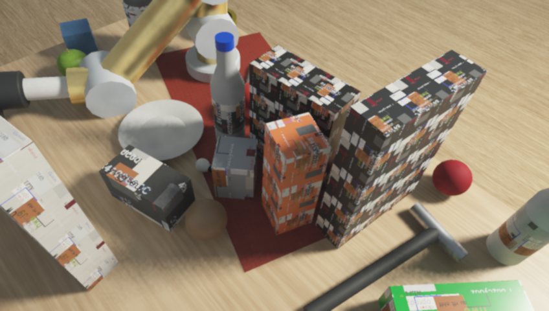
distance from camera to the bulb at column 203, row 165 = 668mm
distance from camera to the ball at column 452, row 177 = 636mm
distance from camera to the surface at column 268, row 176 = 554mm
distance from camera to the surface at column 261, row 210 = 641mm
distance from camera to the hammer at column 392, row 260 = 569mm
